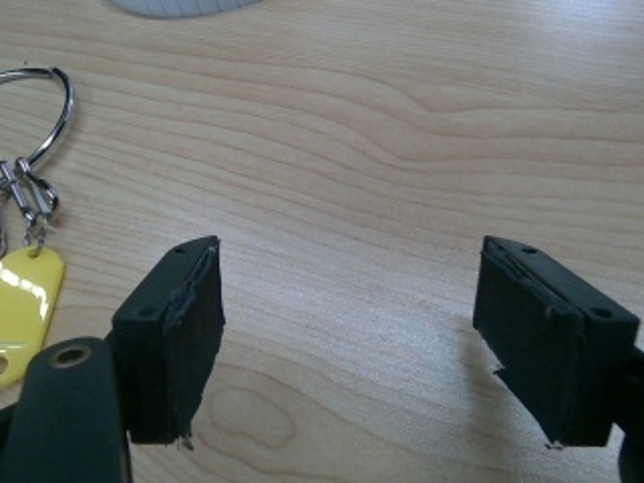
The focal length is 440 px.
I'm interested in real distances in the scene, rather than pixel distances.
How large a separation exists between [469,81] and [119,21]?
7.33 inches

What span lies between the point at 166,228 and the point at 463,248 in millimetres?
100

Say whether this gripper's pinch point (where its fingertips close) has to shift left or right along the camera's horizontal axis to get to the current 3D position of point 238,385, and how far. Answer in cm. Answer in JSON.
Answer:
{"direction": "left", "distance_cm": 2.9}

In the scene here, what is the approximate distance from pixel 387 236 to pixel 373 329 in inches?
1.20

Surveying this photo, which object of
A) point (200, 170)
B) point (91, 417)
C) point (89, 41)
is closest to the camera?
point (91, 417)

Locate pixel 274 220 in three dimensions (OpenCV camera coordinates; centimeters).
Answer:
(-1.6, -0.7, 14.8)

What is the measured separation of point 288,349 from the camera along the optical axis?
0.408ft

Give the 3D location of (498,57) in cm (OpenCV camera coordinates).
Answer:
(6.8, -7.2, 17.1)

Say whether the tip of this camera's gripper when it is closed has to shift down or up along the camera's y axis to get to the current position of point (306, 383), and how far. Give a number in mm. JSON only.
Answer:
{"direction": "down", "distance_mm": 32}

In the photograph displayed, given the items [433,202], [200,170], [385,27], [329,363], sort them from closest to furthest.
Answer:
[329,363] < [433,202] < [200,170] < [385,27]

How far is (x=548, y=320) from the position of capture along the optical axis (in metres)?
0.072

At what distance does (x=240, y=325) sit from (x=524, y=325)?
80mm

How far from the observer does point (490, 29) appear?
0.592 ft

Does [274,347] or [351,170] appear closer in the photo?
[274,347]

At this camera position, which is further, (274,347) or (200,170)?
(200,170)

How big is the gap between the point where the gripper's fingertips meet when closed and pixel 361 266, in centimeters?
2.3

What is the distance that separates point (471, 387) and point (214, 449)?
0.225 ft

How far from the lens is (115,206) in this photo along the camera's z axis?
0.532 ft

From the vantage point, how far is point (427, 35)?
18.5 centimetres

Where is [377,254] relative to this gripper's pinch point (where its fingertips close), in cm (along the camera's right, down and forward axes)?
(1.1, -0.2, 2.3)

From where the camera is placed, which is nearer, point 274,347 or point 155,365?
point 155,365

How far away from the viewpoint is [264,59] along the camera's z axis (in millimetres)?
193

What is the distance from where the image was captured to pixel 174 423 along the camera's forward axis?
69 mm

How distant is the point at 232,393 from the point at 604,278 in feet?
0.351

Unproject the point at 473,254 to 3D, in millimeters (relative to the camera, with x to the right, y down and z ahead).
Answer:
(45, 4, 131)

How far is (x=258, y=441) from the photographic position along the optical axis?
0.113 meters

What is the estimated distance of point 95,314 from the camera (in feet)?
0.458
